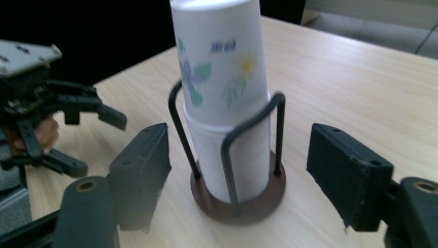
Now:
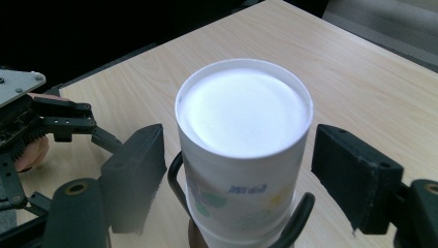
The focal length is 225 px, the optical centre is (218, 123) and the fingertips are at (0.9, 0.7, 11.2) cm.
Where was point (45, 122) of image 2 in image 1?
[58, 99]
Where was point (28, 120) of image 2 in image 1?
[44, 95]
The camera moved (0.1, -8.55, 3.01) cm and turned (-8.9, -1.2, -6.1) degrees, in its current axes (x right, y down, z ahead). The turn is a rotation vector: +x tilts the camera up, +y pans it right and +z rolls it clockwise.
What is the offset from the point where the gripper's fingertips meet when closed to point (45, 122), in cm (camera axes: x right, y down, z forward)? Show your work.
Same point in image 1: (58, 99)
Lens distortion: small
Without the rotation = (58, 99) rotated by (8.9, 1.2, 6.1) degrees = (65, 46)
Shift in y = 46 - 122 = -76 px
Pixels from centre = 46 - 123 = -77 px
Depth = (focal length · move down - pixels from centre · move ahead) / shift = (225 · (-8.55) - (-77) · 3.01) / (-76) = (-1923.75 - (-231.77)) / (-76) = -1691.98 / (-76) = 22.3 cm
Right of the camera = (x - centre x) · depth / focal length = (45 - 218) · 22.3 / 225 = -17.1 cm
Down from the camera = (y - centre y) · depth / focal length = (122 - 123) · 22.3 / 225 = -0.1 cm
Offset = (right, down, depth) - fingertips = (-17.1, -0.1, 22.3) - (0.9, 0.7, 11.2) = (-18.0, -0.8, 11.1) cm
If I closed now, would that point be between the fingertips? no
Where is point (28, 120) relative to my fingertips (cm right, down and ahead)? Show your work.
Same point in image 1: (44, 95)
Lens distortion: small
Without the rotation = (44, 95) rotated by (8.9, 1.2, 6.1) degrees = (51, 41)
Shift in y = 41 - 120 = -79 px
Pixels from centre = 41 - 123 = -82 px
Depth = (focal length · move down - pixels from centre · move ahead) / shift = (225 · (-8.55) - (-82) · 3.01) / (-79) = (-1923.75 - (-246.82)) / (-79) = -1676.93 / (-79) = 21.2 cm
Right of the camera ≈ -18.1 cm
Down from the camera ≈ -0.3 cm
Offset = (right, down, depth) - fingertips = (-18.1, -0.3, 21.2) - (0.9, 0.7, 11.2) = (-19.0, -1.0, 10.0) cm
If I closed now, would that point be between the fingertips? no
